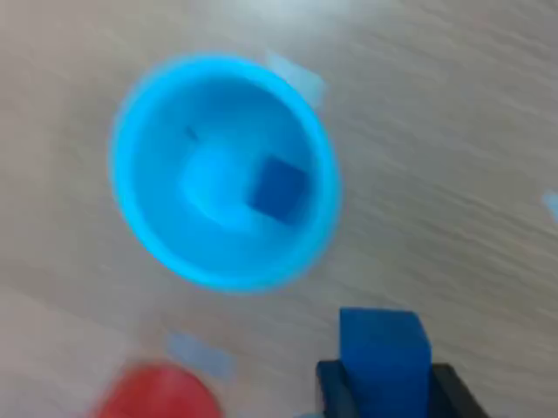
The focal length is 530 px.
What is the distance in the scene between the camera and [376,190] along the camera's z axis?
0.992 feet

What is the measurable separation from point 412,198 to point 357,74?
7.6 centimetres

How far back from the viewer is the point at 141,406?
0.290m

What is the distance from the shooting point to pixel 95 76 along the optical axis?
307 millimetres

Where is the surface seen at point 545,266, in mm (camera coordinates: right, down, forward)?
(149, 31, 301)

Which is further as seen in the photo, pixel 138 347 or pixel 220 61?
pixel 138 347

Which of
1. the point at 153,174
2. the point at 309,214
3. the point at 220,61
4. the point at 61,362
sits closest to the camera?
the point at 220,61

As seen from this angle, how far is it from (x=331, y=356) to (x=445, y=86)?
171 millimetres

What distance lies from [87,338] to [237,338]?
0.320 ft

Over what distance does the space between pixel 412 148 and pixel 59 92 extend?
0.670ft

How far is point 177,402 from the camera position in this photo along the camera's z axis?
30.5cm

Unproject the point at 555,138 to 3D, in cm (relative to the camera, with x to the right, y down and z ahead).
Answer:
(14.7, -3.8, 28.5)

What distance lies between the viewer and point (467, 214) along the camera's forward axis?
0.300 metres

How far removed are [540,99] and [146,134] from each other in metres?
0.202

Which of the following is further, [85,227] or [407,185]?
[85,227]

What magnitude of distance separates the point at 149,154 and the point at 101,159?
69 millimetres

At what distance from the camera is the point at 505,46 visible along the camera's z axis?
0.278 metres

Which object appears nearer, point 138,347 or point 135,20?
point 135,20

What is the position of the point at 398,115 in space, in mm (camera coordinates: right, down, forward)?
(65, -52, 292)

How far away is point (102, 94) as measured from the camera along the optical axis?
1.013ft

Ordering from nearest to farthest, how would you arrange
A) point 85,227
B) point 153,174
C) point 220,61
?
point 220,61 < point 153,174 < point 85,227

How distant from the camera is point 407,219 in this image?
11.97 inches

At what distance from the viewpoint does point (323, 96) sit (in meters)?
0.294
